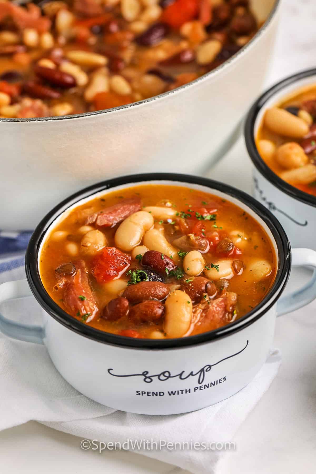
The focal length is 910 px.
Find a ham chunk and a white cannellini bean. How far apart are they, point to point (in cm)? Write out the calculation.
Ham chunk: pixel (79, 294), depth ≈ 37.6 cm
White cannellini bean: pixel (177, 314), depth ≈ 36.3 cm
Offset in the image plane ≈ 4.1 cm
Depth offset = 37.6 − 36.3 = 1.3 cm
Straight-line distance = √(offset in the image plane² + depth offset²) = √(4.1² + 1.3²) = 4.3 cm
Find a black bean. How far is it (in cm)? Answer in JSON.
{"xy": [152, 34], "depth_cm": 54.2}
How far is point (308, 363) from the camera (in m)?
0.406
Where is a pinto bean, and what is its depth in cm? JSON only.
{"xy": [146, 291], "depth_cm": 37.4}
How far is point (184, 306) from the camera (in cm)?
36.4
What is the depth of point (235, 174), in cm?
50.9
